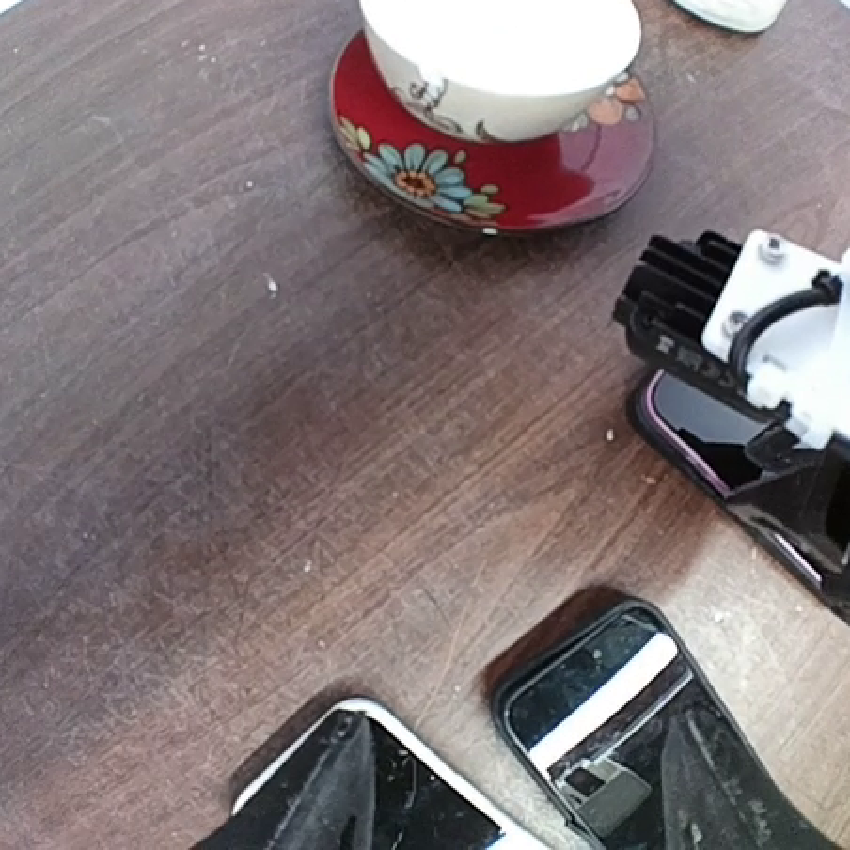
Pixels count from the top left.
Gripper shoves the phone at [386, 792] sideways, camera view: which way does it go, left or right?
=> Left
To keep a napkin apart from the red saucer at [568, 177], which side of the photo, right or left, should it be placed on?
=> Left
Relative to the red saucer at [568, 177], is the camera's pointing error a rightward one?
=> No
